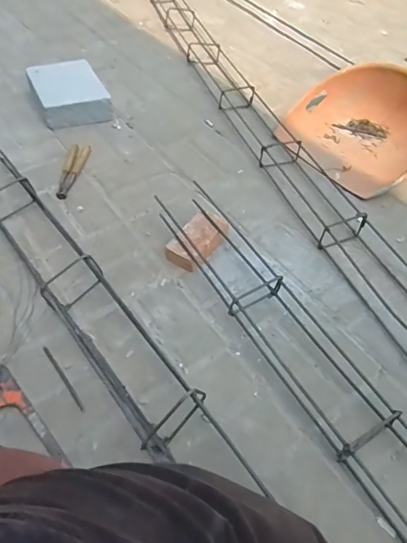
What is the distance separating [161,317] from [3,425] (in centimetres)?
34.0

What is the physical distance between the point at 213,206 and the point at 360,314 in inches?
16.88

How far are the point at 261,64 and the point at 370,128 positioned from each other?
0.508 metres

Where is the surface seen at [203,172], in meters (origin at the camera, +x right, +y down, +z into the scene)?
(0.001, -0.276, 1.189)

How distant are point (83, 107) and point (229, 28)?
0.812 meters

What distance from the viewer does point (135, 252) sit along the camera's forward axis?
98.6 centimetres

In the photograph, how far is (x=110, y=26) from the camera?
5.621ft

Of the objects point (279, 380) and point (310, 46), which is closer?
point (279, 380)

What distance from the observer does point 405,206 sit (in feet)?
3.656

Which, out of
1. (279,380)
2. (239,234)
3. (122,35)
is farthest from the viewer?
(122,35)

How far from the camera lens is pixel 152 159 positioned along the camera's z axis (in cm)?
120.0

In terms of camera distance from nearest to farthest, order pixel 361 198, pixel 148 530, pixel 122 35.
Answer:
pixel 148 530 → pixel 361 198 → pixel 122 35

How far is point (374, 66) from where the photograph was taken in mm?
1250

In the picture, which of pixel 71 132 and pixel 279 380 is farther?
pixel 71 132

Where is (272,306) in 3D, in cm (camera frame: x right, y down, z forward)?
(14.6, 7.4, 89.8)

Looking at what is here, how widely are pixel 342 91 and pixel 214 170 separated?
494 mm

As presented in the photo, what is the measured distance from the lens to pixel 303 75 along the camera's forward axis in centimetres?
150.8

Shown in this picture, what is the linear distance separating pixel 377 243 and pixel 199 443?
63.7 cm

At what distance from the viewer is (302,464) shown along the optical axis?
2.283 ft

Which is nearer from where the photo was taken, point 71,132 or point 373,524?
point 373,524

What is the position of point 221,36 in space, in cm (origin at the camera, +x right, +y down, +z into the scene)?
(7.0, -93.0, 168.1)

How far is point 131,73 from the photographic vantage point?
4.932ft

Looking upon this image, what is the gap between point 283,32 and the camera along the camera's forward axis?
5.611 feet
